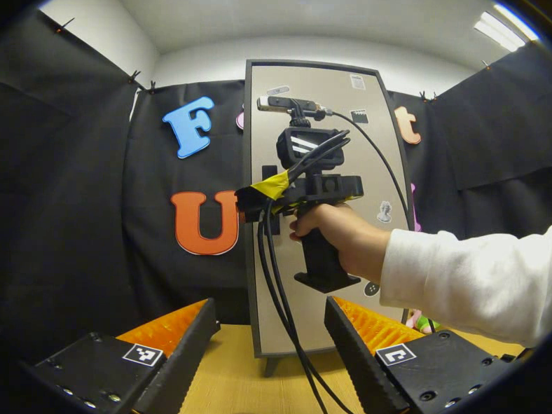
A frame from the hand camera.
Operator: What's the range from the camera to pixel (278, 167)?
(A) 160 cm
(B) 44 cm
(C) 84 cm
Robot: (B)
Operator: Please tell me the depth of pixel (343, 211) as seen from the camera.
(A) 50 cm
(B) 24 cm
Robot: (B)
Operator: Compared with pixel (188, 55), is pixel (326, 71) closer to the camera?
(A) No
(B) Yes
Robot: (B)
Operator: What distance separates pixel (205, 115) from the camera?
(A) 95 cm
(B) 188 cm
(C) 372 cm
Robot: (A)
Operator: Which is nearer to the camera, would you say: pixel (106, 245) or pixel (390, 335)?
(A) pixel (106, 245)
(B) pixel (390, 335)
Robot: (B)
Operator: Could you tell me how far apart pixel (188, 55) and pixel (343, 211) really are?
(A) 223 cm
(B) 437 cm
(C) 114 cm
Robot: (A)
